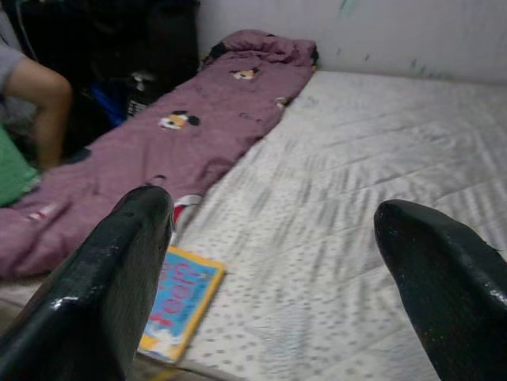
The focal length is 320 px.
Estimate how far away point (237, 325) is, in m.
0.448
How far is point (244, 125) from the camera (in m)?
0.913
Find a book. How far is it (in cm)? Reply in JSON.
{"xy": [180, 302], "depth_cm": 46.6}
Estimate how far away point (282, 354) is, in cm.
41.3
